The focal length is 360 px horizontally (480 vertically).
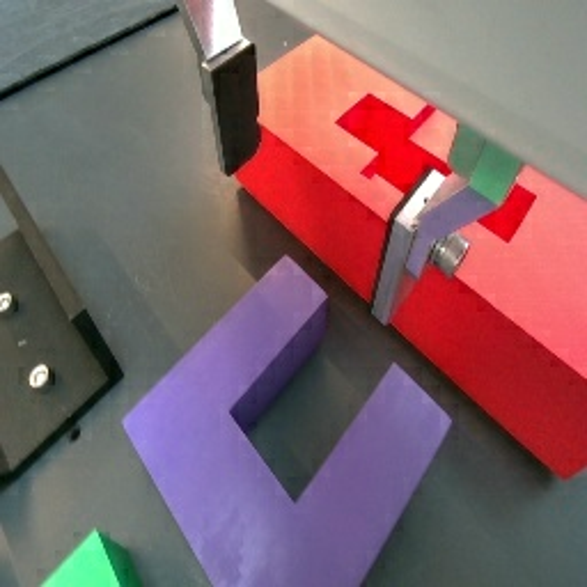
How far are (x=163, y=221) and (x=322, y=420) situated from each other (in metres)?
0.149

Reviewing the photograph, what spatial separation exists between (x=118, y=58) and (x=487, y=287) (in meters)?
0.365

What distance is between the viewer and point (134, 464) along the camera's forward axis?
171mm

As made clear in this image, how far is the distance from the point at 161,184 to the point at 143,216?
0.086 ft

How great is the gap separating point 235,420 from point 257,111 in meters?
0.113

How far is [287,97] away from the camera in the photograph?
0.218 m

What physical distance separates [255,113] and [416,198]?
97 mm

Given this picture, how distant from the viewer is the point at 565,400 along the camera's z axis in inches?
5.54

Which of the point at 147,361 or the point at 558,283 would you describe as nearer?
the point at 558,283

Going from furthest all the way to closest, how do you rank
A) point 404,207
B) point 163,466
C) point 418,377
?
point 418,377 > point 163,466 > point 404,207

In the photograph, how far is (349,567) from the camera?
0.410 feet

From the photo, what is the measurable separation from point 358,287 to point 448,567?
0.361 ft

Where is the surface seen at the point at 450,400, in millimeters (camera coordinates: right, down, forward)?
(85, 42, 185)

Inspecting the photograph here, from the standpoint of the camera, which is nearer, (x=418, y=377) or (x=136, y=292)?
(x=418, y=377)

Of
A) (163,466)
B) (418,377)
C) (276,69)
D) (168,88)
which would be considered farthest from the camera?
(168,88)

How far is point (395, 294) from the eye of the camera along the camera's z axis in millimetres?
132

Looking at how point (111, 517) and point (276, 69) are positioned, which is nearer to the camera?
point (111, 517)

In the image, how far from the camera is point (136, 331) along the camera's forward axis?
8.11 inches

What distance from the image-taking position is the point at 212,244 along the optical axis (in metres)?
0.236

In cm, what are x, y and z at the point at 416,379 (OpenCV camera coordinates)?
(6.9, 3.5, 19.0)

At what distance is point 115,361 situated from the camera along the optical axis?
183 millimetres

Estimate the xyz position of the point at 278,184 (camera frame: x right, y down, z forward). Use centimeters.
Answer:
(-0.5, -5.0, 22.1)

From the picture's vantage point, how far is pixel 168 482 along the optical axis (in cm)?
13.9
